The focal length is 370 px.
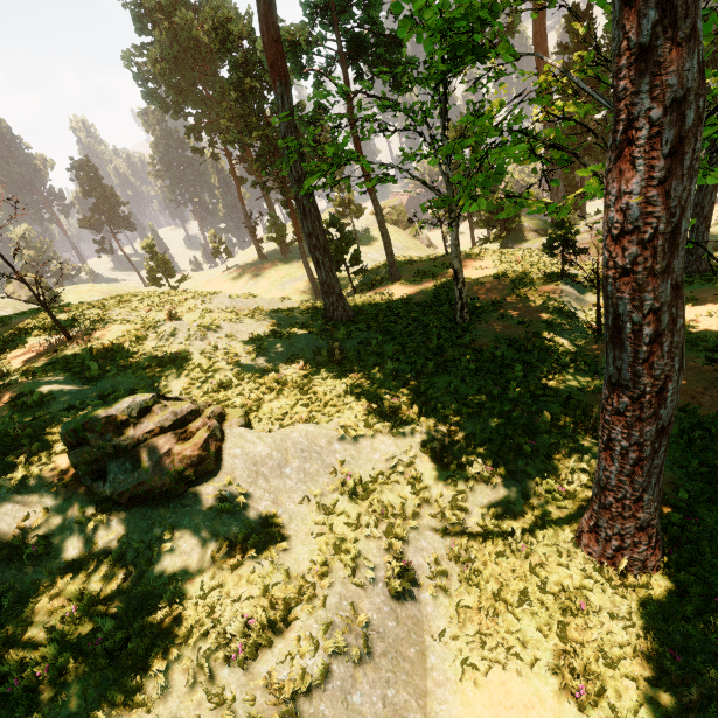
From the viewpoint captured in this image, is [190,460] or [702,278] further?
[702,278]

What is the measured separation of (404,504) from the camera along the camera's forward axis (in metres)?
8.34

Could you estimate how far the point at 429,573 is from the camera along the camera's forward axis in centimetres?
746

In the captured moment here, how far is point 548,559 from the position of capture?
291 inches

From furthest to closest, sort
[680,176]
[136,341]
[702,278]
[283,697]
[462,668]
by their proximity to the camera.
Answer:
[702,278] → [136,341] → [462,668] → [283,697] → [680,176]

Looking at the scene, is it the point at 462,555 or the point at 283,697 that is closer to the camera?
the point at 283,697

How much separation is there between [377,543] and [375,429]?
2855 millimetres

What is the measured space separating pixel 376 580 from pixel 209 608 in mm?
2877

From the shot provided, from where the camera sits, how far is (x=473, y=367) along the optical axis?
12.3 m

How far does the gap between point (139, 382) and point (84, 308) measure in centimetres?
767

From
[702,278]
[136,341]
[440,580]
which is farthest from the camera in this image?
[702,278]

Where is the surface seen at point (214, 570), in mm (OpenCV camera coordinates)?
(-2577, 3761, 6626)

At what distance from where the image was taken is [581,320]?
52.1 ft

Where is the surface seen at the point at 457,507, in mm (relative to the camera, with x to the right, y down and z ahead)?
(2178, 3296, 8334)

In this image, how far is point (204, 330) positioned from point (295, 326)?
12.6ft

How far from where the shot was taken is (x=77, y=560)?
6874mm

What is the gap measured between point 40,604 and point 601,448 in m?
9.78

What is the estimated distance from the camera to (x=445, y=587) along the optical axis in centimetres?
728

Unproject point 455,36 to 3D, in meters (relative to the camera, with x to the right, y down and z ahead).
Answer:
(2.20, -7.33, 8.51)

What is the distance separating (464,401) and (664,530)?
5067 millimetres

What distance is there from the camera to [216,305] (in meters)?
18.1

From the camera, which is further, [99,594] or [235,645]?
[99,594]

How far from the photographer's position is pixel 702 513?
746 centimetres
